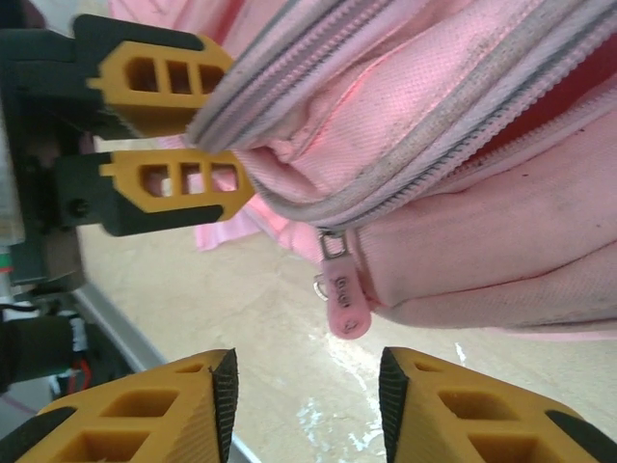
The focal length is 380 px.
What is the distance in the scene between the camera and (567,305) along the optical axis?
92 mm

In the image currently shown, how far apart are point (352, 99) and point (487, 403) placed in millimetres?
71

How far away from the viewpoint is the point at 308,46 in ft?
0.28

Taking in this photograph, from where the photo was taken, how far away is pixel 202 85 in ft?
0.44

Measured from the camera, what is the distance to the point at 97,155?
0.11 meters

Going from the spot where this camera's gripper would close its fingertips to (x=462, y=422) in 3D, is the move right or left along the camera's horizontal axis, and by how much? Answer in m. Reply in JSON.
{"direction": "right", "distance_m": 0.024}

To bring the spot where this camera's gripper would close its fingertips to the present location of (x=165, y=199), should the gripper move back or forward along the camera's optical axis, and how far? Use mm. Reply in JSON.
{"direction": "forward", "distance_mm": 28}

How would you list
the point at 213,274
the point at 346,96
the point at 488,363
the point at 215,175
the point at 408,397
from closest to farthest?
the point at 408,397 → the point at 346,96 → the point at 215,175 → the point at 488,363 → the point at 213,274

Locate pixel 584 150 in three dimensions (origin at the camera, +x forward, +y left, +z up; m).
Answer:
(0.092, -0.068, 0.019)

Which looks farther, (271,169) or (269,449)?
(269,449)

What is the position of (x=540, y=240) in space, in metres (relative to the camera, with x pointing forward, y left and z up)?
(0.094, -0.058, -0.003)

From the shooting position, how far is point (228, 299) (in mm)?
295

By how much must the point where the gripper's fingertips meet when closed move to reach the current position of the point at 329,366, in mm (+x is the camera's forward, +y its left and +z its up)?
(144, -14, -52)

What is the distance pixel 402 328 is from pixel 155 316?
23.8 centimetres

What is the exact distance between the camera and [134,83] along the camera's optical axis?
121 mm

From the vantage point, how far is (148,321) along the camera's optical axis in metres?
0.35

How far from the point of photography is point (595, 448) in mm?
54

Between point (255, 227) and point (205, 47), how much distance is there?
0.16 m

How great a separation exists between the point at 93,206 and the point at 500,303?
0.392 feet

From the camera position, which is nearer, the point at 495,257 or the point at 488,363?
the point at 495,257

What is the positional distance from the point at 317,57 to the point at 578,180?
2.74 inches

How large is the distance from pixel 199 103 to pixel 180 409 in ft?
0.32

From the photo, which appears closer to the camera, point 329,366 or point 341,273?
point 341,273

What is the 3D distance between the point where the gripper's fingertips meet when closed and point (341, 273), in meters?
0.03

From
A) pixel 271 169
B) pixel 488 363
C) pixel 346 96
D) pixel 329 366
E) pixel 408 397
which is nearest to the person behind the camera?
pixel 408 397

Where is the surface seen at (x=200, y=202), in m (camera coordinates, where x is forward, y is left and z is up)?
(0.129, 0.036, 0.009)

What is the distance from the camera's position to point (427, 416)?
0.06m
